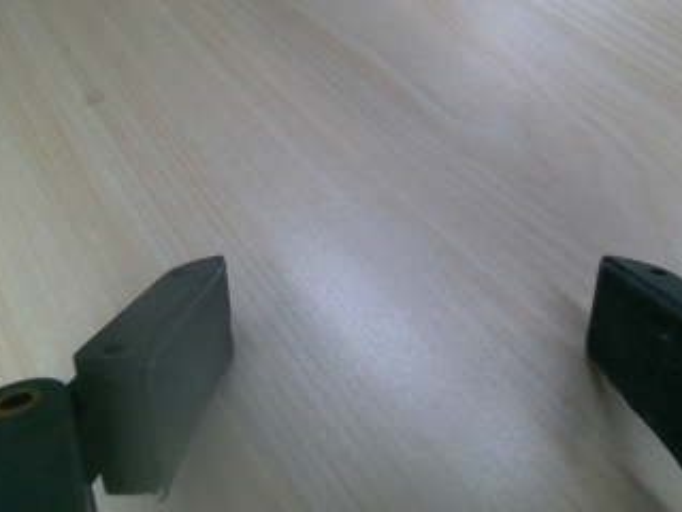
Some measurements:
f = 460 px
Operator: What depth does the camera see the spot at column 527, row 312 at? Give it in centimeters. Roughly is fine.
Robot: Approx. 10 cm
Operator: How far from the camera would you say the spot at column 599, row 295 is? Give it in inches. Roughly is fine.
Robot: Approx. 3 in
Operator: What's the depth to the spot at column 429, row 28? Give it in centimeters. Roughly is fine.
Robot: Approx. 16 cm
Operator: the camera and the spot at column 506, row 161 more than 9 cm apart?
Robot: Yes
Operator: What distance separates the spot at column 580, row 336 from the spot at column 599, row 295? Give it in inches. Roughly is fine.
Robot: Approx. 1 in
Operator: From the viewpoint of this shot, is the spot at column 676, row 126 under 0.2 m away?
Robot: Yes
